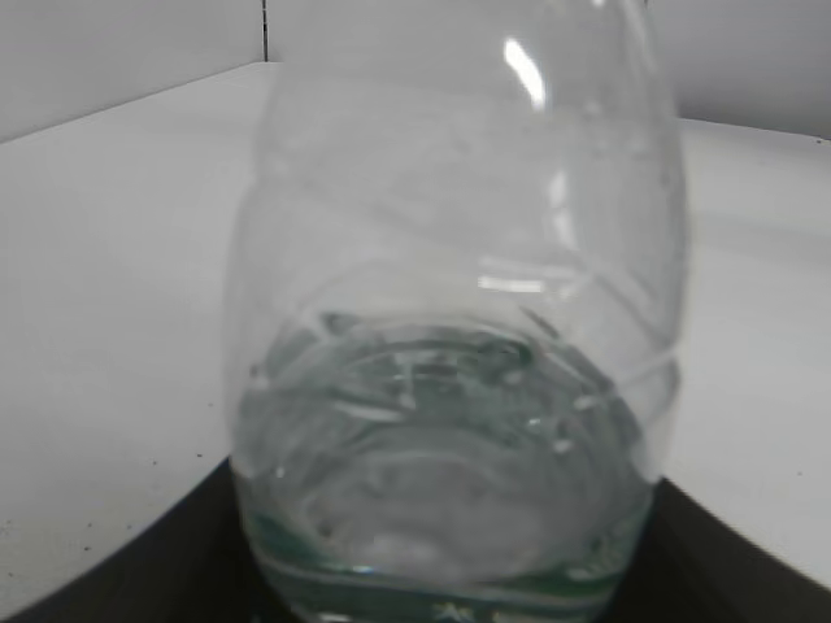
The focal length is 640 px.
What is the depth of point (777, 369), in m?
0.255
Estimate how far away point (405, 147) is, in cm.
46.0
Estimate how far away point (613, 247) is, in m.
0.343
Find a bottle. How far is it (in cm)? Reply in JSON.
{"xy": [422, 168], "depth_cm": 42.7}
